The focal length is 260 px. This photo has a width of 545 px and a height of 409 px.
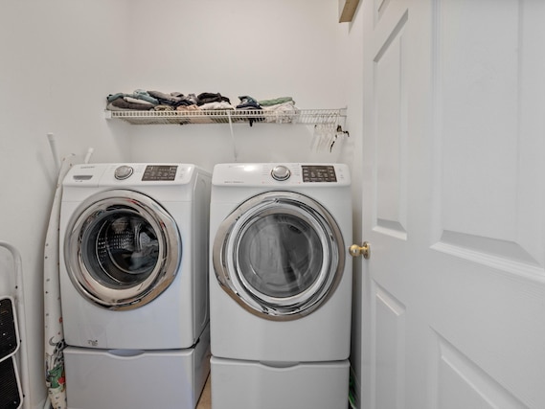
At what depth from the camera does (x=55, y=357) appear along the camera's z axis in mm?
1203

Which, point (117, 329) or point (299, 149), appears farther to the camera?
point (299, 149)

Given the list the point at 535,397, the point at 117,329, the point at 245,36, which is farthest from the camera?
the point at 245,36

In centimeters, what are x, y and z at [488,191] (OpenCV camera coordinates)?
(34, -2, 41)

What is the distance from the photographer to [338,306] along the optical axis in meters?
1.22

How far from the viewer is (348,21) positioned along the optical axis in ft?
5.73

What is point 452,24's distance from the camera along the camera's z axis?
477mm

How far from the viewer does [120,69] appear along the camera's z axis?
190cm

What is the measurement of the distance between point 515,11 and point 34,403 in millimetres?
2072

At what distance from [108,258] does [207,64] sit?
1.57m

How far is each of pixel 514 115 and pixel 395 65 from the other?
43cm

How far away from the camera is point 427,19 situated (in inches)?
21.2

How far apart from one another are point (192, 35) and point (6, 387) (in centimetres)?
231

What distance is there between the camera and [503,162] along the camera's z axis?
382 millimetres

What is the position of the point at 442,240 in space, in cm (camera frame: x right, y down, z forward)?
(34, 7, 52)

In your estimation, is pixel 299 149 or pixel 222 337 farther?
pixel 299 149

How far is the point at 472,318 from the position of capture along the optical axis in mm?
436

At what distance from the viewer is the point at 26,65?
1.17 metres

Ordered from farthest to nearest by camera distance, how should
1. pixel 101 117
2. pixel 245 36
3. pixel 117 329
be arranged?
1. pixel 245 36
2. pixel 101 117
3. pixel 117 329

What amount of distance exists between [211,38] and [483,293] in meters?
2.29

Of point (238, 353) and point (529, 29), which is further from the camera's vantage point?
point (238, 353)

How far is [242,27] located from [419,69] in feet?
6.11

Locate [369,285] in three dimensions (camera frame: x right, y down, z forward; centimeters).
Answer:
(34, 28, 90)
